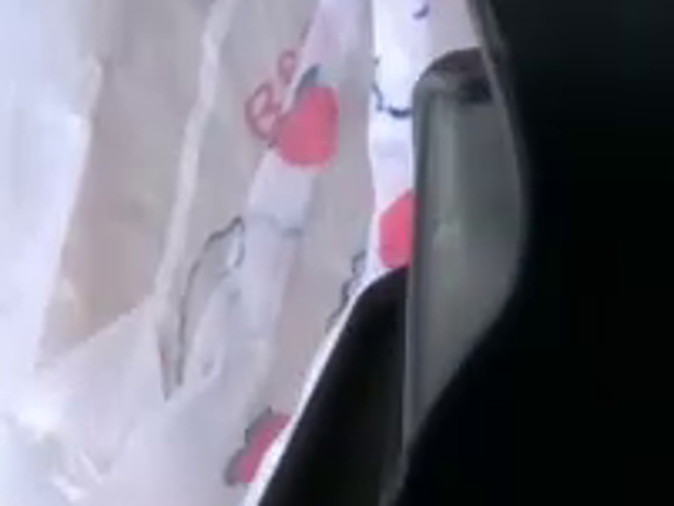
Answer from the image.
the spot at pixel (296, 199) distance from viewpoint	14 inches
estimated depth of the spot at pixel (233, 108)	15 inches
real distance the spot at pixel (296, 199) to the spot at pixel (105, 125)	4 inches
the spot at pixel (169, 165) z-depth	16 inches
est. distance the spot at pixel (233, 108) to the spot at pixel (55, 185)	3 inches
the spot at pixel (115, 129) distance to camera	16 inches
